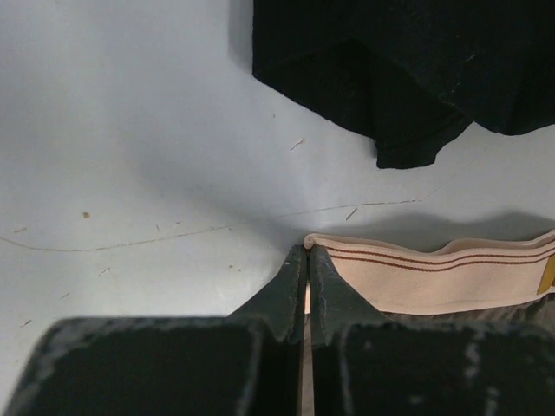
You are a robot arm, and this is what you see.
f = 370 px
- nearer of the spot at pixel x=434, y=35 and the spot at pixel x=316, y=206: the spot at pixel x=434, y=35
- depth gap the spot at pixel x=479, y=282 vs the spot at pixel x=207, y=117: 5.0 cm
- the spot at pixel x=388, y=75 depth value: 10.9 cm
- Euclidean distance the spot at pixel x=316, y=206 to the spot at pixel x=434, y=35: 7.5 cm
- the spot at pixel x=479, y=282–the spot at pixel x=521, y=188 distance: 5.0 cm
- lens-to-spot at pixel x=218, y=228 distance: 14.2 cm
